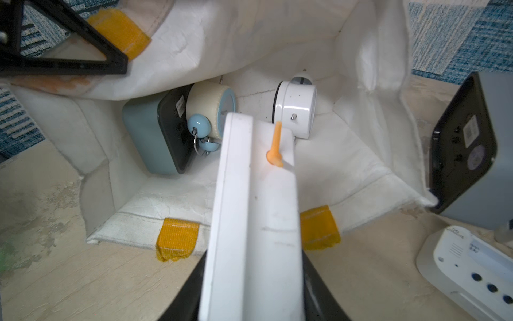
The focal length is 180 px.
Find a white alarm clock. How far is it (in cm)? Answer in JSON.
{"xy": [297, 109], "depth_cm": 24.6}
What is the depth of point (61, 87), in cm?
13.5
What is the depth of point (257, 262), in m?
0.071
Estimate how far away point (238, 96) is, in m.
0.343
